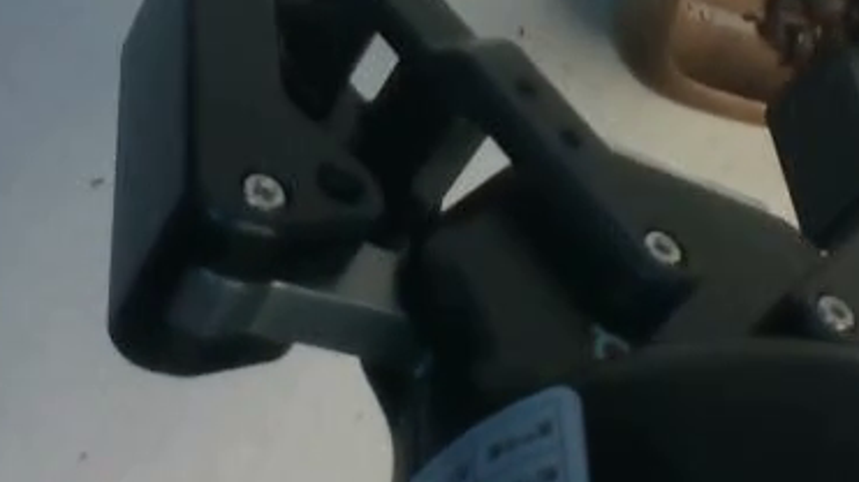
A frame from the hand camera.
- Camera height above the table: 27.0 cm.
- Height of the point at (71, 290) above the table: 0.0 cm.
